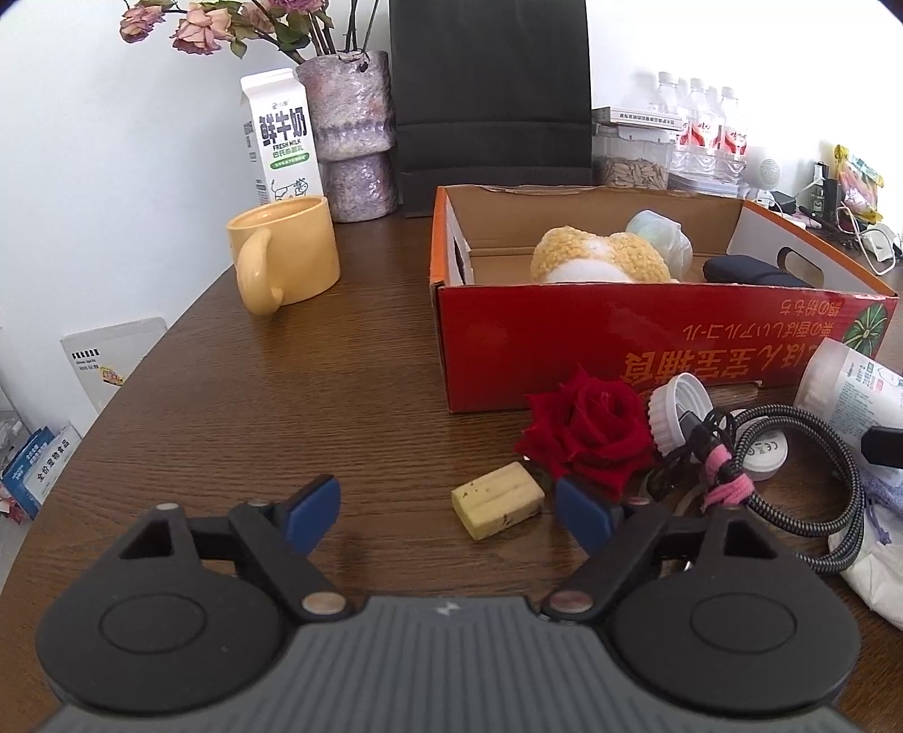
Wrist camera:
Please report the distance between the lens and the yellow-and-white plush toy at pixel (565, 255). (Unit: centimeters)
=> 24.3
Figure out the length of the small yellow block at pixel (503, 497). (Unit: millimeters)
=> 33
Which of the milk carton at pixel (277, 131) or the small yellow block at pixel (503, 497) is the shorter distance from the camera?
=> small yellow block
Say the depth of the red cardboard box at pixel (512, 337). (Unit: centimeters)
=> 18.2
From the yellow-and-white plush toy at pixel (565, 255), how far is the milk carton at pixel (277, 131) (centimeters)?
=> 38.6
